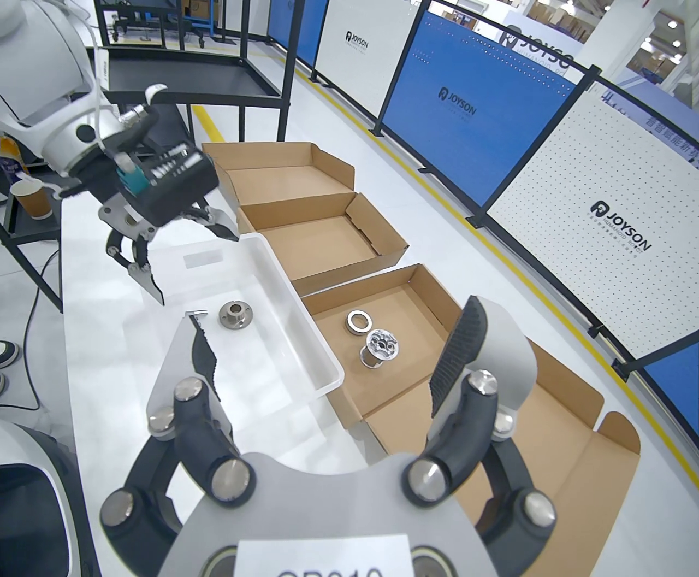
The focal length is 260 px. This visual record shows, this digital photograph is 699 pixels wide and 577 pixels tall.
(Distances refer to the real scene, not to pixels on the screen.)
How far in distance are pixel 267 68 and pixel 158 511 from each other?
3.224m

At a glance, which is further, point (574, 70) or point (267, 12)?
point (267, 12)

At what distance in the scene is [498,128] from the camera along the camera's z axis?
1.594 m

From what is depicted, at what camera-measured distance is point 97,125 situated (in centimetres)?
20.2

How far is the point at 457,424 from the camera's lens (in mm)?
71

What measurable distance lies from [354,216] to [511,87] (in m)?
1.630

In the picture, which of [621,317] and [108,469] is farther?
[621,317]

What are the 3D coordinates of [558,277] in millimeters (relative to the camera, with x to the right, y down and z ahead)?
(1299, -64, 1544)

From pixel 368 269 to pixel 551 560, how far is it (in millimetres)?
488

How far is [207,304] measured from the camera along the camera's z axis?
0.440 m

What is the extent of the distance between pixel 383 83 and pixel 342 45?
675mm

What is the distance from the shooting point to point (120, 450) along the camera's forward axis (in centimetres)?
30.0

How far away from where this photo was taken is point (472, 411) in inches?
2.85

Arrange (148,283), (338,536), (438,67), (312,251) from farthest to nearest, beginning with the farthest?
(438,67) → (312,251) → (148,283) → (338,536)

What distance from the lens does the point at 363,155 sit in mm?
1967

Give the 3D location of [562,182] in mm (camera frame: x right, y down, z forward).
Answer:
(1248, -604, 1429)

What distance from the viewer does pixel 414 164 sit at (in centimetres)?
212.6

